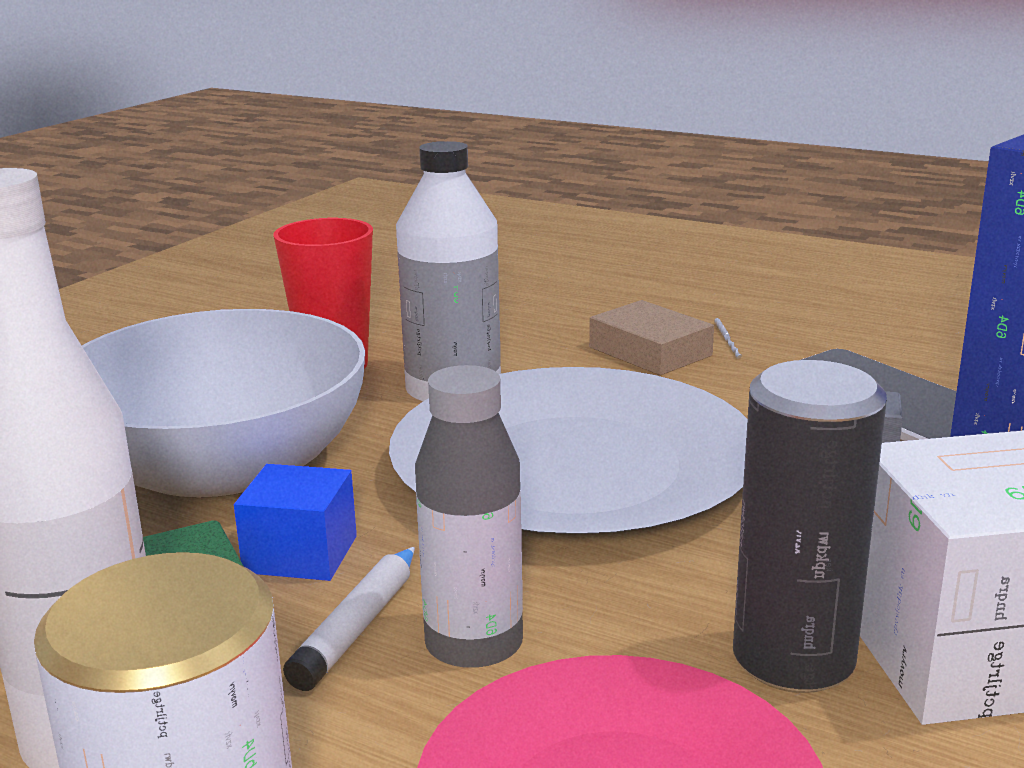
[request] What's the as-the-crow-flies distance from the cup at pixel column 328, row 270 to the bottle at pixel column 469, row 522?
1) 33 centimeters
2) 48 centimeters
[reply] 1)
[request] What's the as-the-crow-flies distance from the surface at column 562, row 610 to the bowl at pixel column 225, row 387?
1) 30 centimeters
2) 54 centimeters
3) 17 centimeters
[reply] 1)
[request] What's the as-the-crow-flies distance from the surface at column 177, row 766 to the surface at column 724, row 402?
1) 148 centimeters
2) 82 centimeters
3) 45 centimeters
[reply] 3)
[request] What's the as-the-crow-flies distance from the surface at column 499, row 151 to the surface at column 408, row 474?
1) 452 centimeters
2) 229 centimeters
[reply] 1)
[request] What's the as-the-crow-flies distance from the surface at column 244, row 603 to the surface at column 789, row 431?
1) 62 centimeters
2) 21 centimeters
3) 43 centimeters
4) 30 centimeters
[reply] 2)
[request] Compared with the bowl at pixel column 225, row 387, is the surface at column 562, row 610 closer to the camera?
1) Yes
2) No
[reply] 1)
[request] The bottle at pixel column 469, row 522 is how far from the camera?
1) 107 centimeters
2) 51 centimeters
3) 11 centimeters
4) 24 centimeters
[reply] 2)
